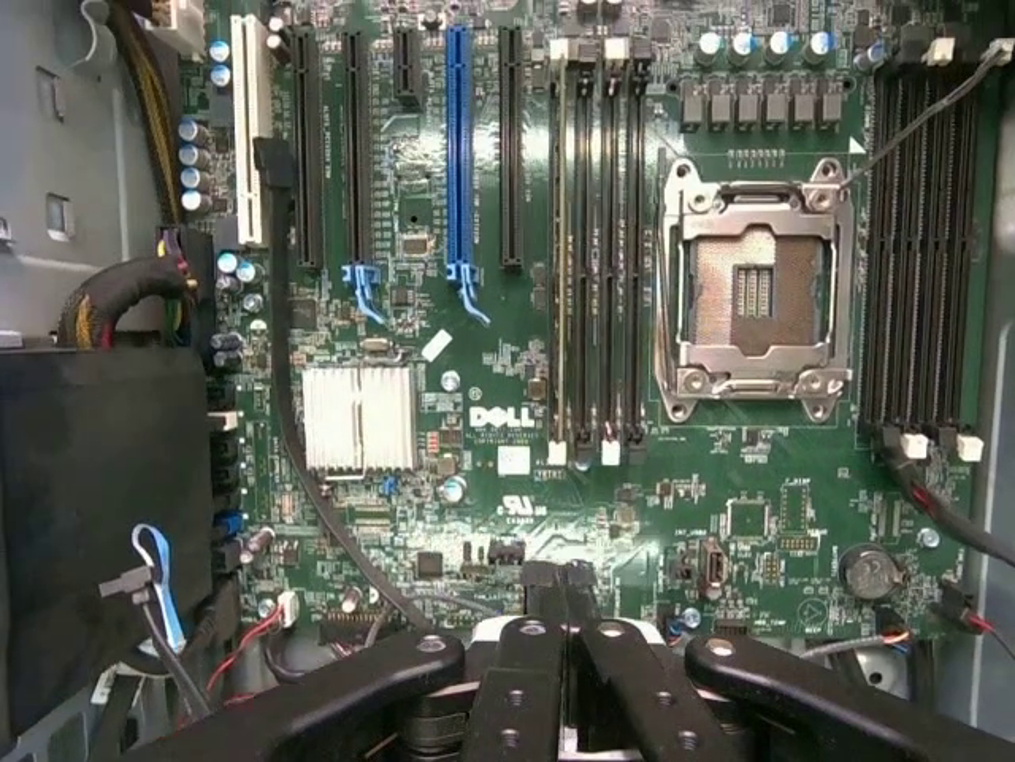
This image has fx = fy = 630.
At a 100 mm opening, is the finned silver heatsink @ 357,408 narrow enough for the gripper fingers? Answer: Yes.
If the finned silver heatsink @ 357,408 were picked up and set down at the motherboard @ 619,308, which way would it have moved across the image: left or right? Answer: Right.
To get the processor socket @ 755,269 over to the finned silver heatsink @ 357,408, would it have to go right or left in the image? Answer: Left.
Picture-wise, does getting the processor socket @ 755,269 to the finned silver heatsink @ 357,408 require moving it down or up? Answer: Down.
